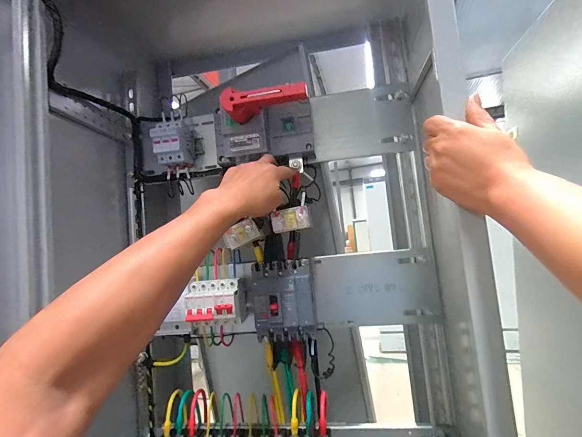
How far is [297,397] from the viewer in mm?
552

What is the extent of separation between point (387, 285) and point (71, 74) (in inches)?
25.42

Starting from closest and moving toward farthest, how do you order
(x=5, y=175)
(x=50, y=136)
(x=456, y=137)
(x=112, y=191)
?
(x=456, y=137)
(x=5, y=175)
(x=50, y=136)
(x=112, y=191)

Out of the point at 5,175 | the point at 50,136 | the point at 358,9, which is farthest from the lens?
the point at 358,9

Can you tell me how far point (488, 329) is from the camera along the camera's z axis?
347 millimetres

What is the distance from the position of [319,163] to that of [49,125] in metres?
0.447

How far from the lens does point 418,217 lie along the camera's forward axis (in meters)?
0.557

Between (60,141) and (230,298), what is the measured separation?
0.369m

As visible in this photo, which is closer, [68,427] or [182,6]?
[68,427]

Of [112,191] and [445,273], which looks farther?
[112,191]

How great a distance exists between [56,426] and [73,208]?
1.331ft

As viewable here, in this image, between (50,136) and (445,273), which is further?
(445,273)

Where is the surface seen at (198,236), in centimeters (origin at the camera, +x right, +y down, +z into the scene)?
(-10.2, 2.0, 34.7)

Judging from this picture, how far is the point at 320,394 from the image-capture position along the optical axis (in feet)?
1.815

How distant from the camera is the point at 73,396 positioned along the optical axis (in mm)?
238

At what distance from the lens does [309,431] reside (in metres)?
0.528

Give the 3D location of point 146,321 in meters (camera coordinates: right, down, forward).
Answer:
(-0.133, 0.095, 0.290)

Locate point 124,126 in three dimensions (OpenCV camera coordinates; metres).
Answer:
(-0.340, -0.187, 0.641)

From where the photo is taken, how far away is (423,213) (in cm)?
55.7

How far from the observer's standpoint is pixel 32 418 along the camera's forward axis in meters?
0.206

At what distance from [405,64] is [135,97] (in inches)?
21.58

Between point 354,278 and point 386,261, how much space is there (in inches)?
2.53

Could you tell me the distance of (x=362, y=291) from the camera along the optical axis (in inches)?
22.34
